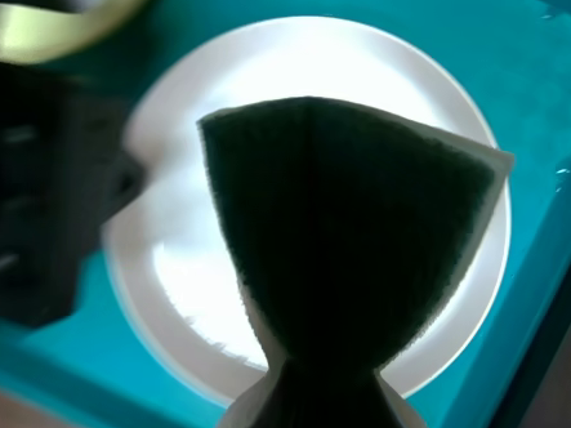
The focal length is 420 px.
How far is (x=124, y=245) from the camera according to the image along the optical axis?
22.2cm

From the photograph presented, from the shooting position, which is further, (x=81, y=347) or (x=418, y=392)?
(x=81, y=347)

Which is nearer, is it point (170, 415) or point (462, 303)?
point (462, 303)

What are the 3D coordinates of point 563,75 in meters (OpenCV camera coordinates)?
(0.137, -0.068, 0.192)

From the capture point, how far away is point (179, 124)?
0.222 metres

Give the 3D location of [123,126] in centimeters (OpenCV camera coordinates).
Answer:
(-4.7, -2.5, 12.6)

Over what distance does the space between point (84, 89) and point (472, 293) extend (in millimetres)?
184

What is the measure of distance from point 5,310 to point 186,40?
6.12 inches

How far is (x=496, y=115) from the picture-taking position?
198 millimetres

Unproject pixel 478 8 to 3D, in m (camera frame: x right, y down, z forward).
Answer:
(0.095, -0.102, 0.197)

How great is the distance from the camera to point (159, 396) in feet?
0.755

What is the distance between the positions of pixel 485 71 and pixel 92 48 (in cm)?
20.3

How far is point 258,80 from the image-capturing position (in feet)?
0.703

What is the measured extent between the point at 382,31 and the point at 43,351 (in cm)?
24.6

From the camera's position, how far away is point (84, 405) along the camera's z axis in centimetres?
23.3

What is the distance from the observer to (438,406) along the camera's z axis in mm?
205

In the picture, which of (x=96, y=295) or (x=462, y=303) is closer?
(x=462, y=303)

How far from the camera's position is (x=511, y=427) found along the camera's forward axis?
0.195 m

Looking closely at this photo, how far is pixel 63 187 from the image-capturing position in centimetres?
11.3

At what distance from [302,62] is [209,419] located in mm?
193

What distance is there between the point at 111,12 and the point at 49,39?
0.038 m
